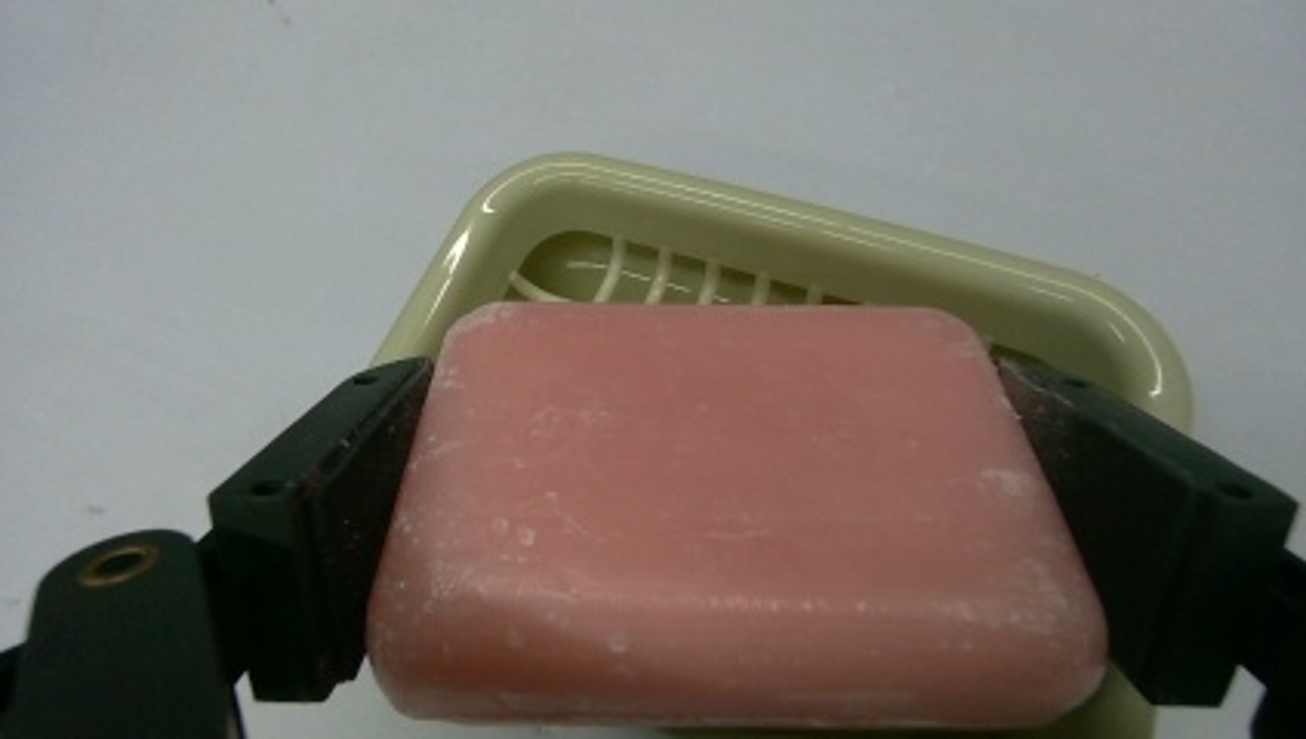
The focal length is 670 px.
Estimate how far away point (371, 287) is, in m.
0.162
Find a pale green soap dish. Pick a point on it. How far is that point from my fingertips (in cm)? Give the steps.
Where the fingertips would meet: pixel (704, 408), depth ≈ 11.2 cm
Pale green soap dish: pixel (596, 229), depth ≈ 13.2 cm
Forward = object depth - fingertip depth = 13.2 - 11.2 = 2.0 cm
Right of the fingertips ≈ -2.0 cm
Down from the fingertips ≈ -3.4 cm
Straight-line distance = √(forward² + right² + down²) = √(2.0² + (-2.0)² + (-3.4)²) = 4.4 cm
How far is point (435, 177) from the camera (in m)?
0.175
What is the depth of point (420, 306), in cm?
11.8
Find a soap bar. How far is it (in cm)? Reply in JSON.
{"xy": [728, 531], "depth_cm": 6.6}
